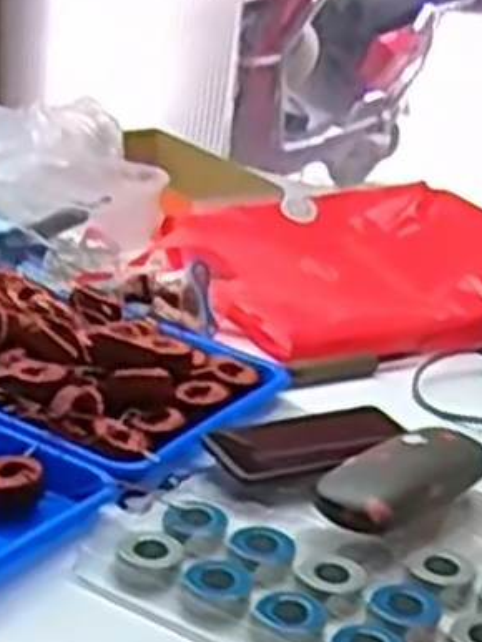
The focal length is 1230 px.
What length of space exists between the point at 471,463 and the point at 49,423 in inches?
12.09

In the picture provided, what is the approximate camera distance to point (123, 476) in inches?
34.59

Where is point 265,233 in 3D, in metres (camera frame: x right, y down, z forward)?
(0.024, -0.088, 1.303)

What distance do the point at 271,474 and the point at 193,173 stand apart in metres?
0.691

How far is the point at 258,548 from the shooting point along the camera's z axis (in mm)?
822

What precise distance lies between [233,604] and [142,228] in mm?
616

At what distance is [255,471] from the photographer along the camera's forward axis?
0.926 metres

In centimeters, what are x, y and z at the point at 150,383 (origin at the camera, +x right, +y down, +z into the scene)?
(-7.1, 4.9, 97.8)

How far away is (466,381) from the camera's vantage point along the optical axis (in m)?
1.120

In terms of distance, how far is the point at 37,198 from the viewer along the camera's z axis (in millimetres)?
1371

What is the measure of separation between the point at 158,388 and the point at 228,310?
0.216 m

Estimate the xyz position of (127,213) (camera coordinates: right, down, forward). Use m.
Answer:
(-0.120, -0.112, 1.319)

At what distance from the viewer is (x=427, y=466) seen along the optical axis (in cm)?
88.0

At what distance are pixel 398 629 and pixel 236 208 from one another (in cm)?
67.1

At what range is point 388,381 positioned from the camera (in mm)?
1115

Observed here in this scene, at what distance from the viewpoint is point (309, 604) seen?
77.3 cm

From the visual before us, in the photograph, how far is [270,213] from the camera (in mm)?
1349
